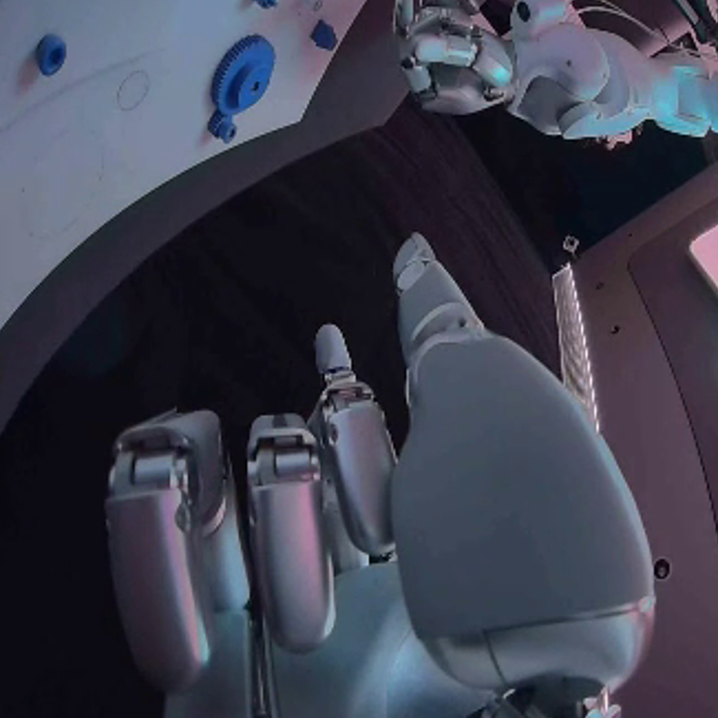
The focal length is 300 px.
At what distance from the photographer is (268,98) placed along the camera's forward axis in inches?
10.69

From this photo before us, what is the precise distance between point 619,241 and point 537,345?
1.471 metres

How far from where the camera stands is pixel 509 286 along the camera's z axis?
163.0cm

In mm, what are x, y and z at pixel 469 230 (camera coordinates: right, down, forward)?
(601, -589, 1539)

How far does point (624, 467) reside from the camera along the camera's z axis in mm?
988

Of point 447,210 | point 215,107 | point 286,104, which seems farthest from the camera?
point 447,210

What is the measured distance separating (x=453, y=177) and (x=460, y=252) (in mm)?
601

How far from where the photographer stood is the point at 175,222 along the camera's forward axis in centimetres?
29.6

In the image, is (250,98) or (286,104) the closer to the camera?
(250,98)

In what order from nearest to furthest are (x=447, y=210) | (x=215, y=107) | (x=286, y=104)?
1. (x=215, y=107)
2. (x=286, y=104)
3. (x=447, y=210)

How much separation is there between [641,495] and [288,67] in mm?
1595

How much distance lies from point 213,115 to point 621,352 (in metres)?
2.059

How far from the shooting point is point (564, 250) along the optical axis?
2342 mm

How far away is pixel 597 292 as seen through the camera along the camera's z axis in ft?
5.928

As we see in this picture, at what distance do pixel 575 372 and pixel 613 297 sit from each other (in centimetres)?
65.9

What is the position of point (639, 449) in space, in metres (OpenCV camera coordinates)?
(1.322, 0.331, 0.968)

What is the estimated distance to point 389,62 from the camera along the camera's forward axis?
0.439 m

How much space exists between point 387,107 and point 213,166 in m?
0.510

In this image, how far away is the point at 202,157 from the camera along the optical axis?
25.3 cm

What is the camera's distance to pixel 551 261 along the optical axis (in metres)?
2.424

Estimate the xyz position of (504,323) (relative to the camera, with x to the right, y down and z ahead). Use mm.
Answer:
(751, -158, 1419)
